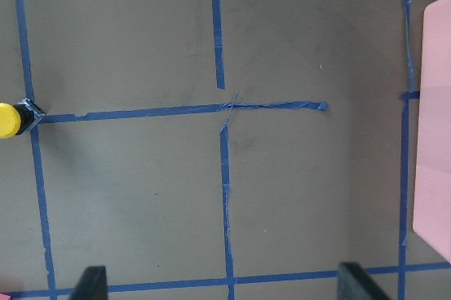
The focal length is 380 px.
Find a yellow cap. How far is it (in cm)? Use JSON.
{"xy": [2, 119], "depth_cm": 40.5}
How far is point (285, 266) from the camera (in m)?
0.511
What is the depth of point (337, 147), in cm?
48.9
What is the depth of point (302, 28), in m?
0.468
